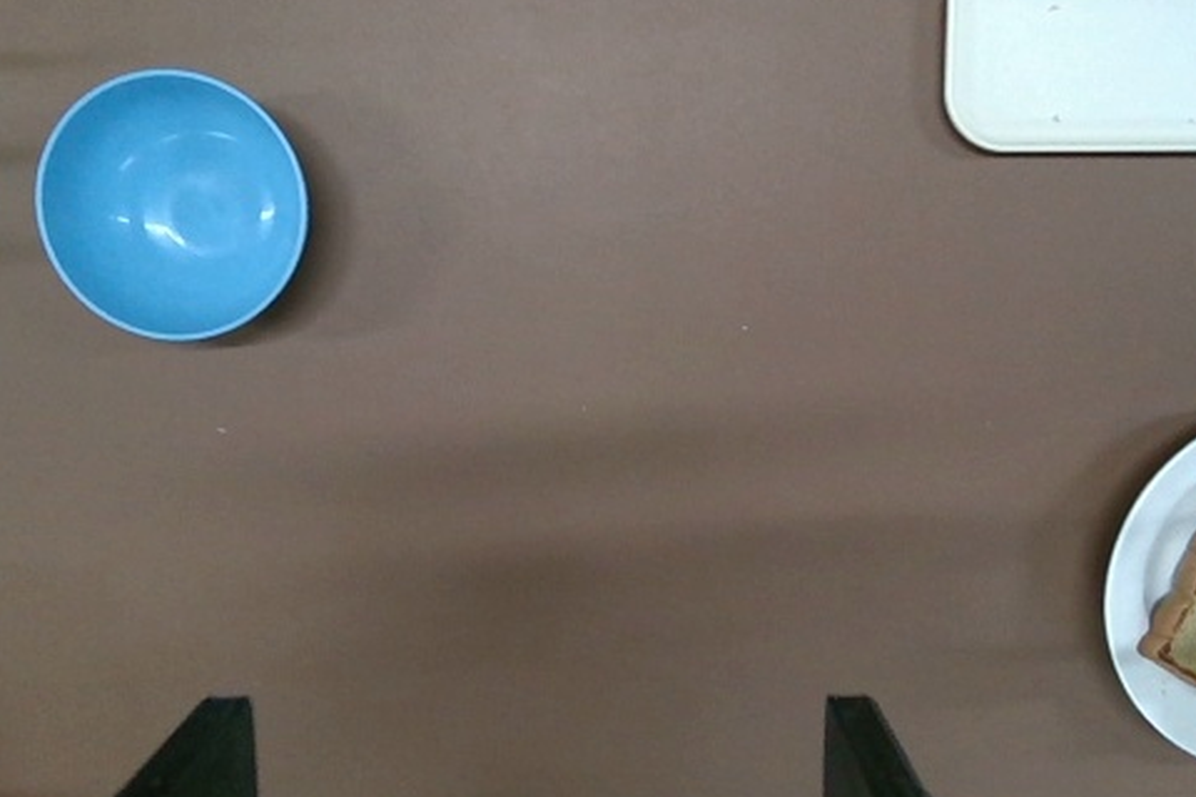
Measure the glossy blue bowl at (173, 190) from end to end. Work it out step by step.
Real span ≈ 13.3 cm
Edges: (72, 106), (270, 303)
Apparent span = √((270 - 72)² + (303 - 106)²) = 279 px
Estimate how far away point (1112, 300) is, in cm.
55.1
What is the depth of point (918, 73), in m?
0.53
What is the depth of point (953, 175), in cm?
54.0
